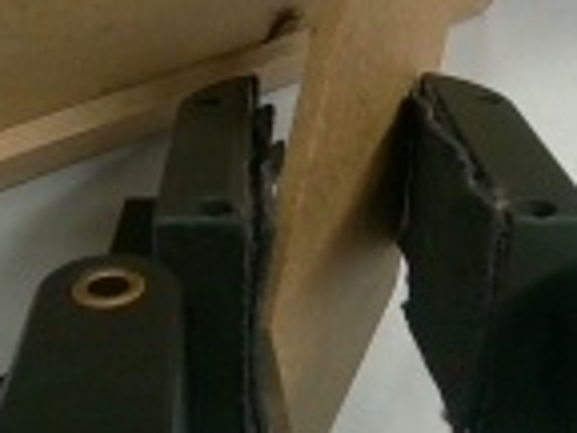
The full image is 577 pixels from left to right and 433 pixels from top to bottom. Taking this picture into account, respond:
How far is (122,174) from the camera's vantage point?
5.20 inches

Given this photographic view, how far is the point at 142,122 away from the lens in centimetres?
13.0

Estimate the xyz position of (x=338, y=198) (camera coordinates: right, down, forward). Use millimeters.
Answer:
(5, -2, 80)

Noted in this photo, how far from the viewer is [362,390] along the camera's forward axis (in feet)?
0.439

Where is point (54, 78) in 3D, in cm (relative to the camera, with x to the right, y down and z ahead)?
(-3.0, -1.8, 11.1)

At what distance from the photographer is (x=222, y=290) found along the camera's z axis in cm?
7.2

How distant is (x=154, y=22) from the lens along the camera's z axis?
0.367ft

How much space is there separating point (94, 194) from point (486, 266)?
73mm

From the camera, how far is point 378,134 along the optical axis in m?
0.087

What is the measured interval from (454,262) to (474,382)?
0.011m

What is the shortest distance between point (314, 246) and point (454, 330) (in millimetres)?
16

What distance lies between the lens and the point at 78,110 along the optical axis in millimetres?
122

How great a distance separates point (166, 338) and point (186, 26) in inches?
2.57

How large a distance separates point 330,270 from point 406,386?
58 mm

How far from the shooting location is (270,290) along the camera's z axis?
73 millimetres

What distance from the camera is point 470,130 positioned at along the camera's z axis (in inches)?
3.39

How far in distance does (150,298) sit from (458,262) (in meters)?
0.029

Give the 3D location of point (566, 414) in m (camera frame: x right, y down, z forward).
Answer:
(0.023, 0.016, 0.074)
